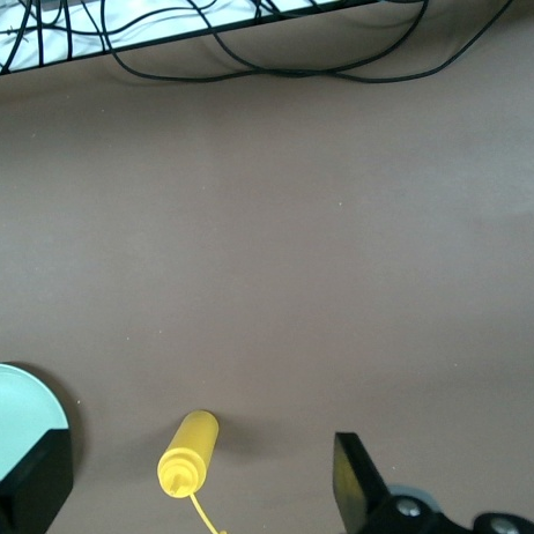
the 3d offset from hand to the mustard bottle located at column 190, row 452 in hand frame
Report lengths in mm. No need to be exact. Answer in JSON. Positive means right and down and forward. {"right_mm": -32, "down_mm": 140, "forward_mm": 258}
